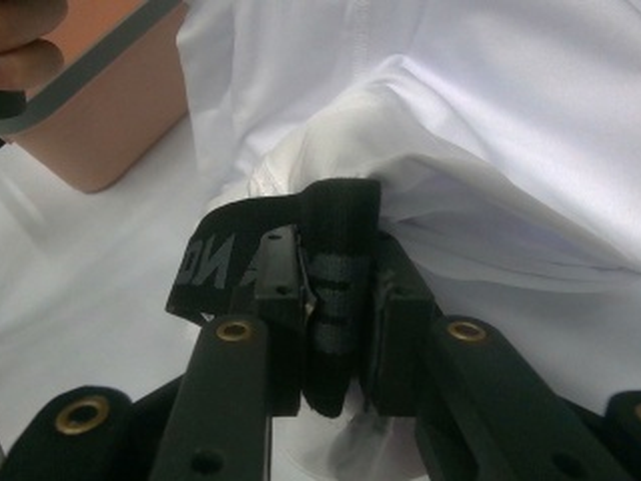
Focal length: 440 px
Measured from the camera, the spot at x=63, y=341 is 10.2 inches away.
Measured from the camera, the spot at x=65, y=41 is 15.9 inches away.
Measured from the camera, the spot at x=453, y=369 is 2.5 inches away.
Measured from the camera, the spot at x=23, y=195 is 13.9 inches away.
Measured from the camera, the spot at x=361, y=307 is 3.4 inches away.
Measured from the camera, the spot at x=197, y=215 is 11.1 inches away.
